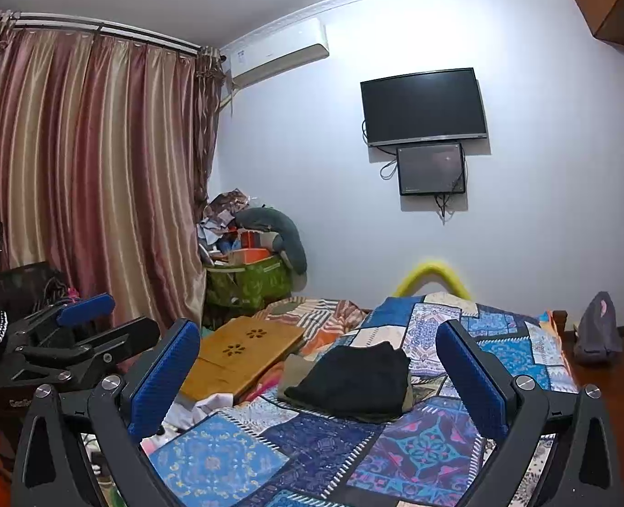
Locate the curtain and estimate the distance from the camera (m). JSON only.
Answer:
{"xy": [87, 180], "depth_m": 1.213}

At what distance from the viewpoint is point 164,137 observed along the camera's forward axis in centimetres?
165.1

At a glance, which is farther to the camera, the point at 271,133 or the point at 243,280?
the point at 271,133

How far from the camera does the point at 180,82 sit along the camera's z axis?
1.76 meters

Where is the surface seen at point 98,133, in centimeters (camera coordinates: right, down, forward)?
(-131.6, -72.0, 122.9)

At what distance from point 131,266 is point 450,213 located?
192.5cm

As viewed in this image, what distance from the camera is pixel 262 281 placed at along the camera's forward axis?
5.814 ft

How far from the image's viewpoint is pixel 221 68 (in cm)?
202.3

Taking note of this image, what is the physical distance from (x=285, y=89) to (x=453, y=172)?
4.412 ft

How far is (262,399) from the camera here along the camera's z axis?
1.970ft

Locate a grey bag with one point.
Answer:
(599,330)

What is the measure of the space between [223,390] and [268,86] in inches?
82.22

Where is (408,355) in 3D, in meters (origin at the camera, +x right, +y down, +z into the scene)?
(0.271, 0.289, 0.722)

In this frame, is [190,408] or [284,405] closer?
[284,405]

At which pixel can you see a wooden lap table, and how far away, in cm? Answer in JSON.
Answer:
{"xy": [243, 358], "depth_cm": 85.7}

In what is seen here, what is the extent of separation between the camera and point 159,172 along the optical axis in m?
1.65

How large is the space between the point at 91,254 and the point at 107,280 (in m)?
0.19

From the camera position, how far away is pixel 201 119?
1.96 metres

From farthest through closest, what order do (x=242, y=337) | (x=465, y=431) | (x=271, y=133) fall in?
(x=271, y=133), (x=242, y=337), (x=465, y=431)

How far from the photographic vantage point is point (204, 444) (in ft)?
1.29
